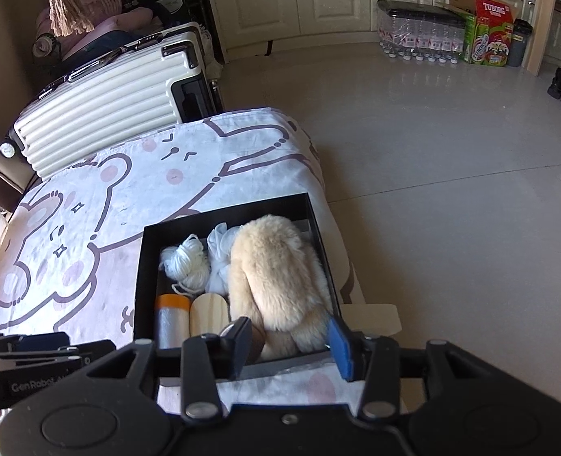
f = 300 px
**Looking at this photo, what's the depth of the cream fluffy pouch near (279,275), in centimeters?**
The depth is 27.3 cm.

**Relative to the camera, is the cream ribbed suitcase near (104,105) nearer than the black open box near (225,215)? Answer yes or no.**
no

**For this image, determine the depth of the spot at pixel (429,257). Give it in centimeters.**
Depth: 53.9 cm.

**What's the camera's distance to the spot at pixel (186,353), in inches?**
3.2 in or so.

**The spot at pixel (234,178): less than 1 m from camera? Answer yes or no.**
yes

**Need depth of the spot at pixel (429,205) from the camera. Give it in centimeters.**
Depth: 61.7 cm.

